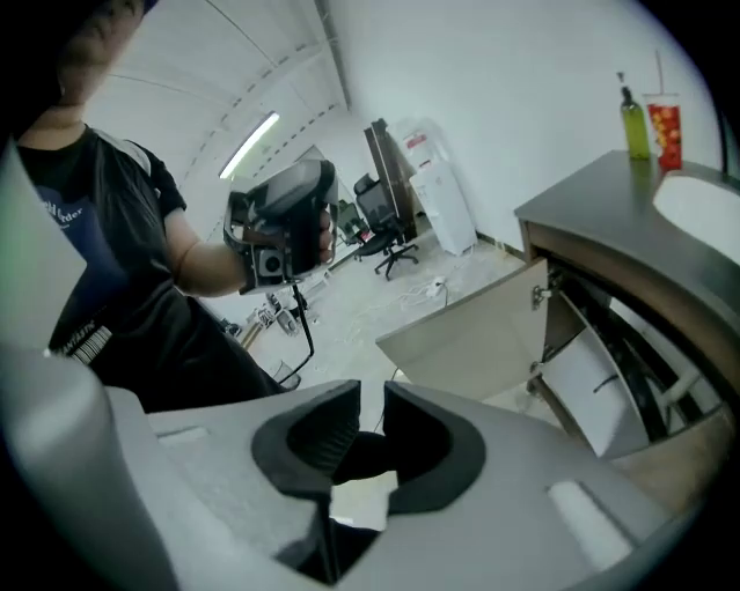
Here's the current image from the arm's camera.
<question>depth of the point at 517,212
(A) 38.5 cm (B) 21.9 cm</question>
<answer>(B)</answer>
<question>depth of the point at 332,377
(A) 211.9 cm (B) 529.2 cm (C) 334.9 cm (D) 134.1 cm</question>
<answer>(D)</answer>
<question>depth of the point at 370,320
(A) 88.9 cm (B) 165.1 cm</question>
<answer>(B)</answer>
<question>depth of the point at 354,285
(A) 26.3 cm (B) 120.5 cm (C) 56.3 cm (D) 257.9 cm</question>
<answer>(D)</answer>
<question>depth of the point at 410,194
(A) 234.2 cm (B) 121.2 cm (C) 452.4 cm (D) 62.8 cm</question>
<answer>(A)</answer>
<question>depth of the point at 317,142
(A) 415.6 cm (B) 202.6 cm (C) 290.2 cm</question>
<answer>(C)</answer>
